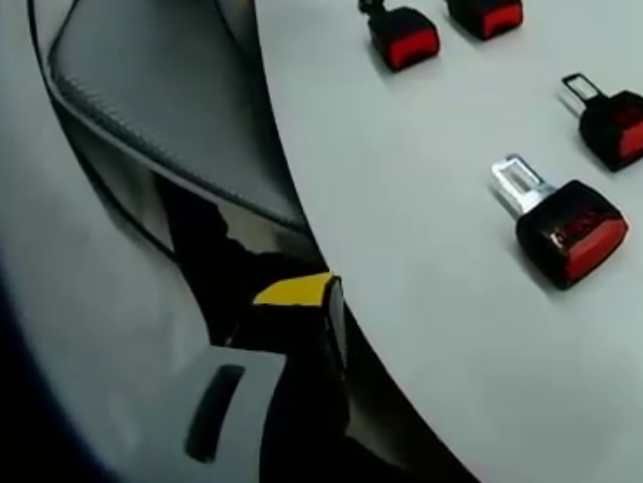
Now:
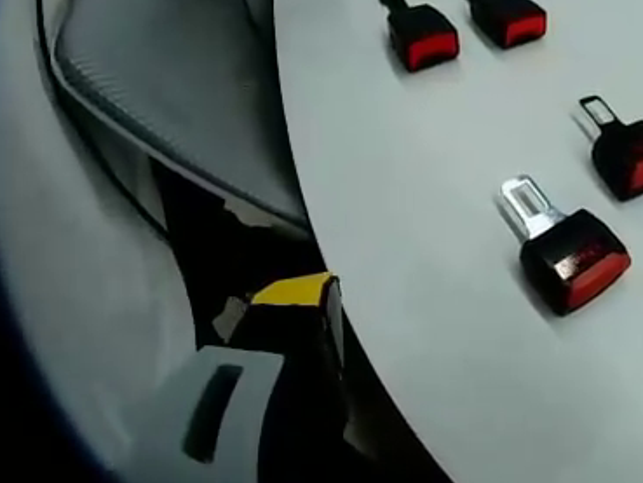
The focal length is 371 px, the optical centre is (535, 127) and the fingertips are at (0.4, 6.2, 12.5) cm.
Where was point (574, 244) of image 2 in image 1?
[568, 215]
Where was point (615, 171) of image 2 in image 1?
[604, 142]
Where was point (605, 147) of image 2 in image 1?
[591, 120]
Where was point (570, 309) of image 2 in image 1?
[572, 281]
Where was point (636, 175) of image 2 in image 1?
[624, 142]
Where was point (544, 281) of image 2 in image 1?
[542, 255]
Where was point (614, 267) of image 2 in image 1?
[611, 234]
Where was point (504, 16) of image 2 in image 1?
[481, 9]
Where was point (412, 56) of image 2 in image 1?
[394, 56]
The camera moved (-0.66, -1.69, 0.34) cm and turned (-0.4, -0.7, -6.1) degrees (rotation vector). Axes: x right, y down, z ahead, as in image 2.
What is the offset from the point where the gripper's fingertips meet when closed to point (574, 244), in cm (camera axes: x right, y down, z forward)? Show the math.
Match in image 1: (568, 215)
Lens distortion: too large to triangulate
Depth by eye ≈ 19.6 cm
Right of the camera ≈ 2.1 cm
Down from the camera ≈ 6.4 cm
From the fingertips = (right, down, depth) − fingertips = (2.1, 6.4, 19.6) − (0.4, 6.2, 12.5) = (1.7, 0.2, 7.1) cm
Is that point where the fingertips would close? no
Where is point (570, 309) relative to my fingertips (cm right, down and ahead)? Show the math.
Match in image 1: (572, 281)
Lens distortion: too large to triangulate
Depth by eye ≈ 18.7 cm
Right of the camera ≈ 2.0 cm
Down from the camera ≈ 10.1 cm
From the fingertips = (right, down, depth) − fingertips = (2.0, 10.1, 18.7) − (0.4, 6.2, 12.5) = (1.6, 3.9, 6.2) cm
Is that point where the fingertips would close? no
